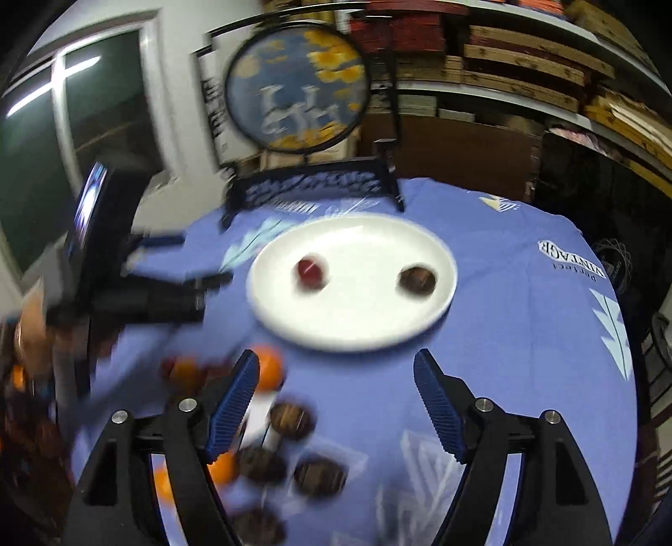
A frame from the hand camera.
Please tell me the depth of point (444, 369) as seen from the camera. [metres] Point (444, 369) has a depth from the camera of 0.225 metres.
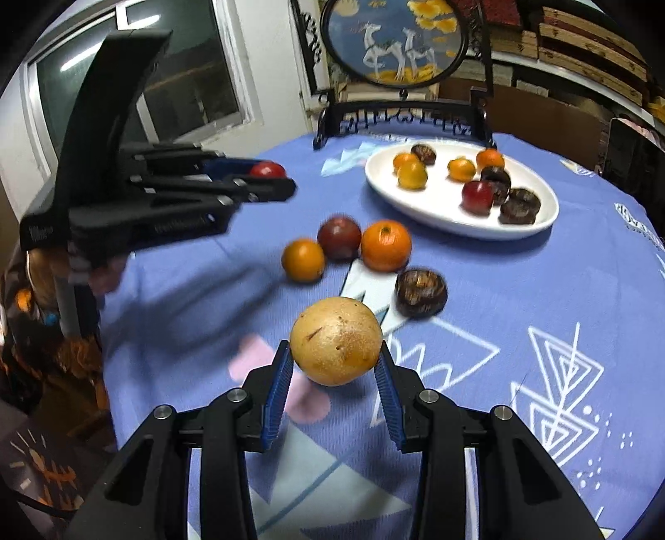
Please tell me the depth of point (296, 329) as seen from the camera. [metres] Point (296, 329) has a depth from the camera of 0.108 metres.
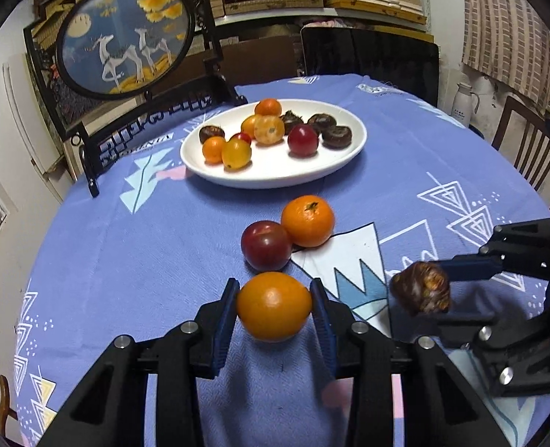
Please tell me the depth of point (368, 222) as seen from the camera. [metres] Point (368, 222) has a depth from the camera of 0.205 metres.
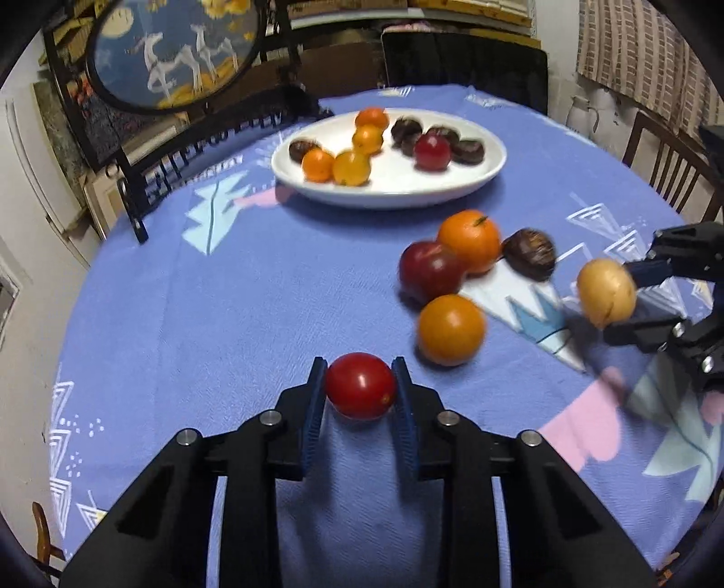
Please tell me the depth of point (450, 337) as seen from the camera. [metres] Point (450, 337) has a depth from the camera of 0.127 metres.
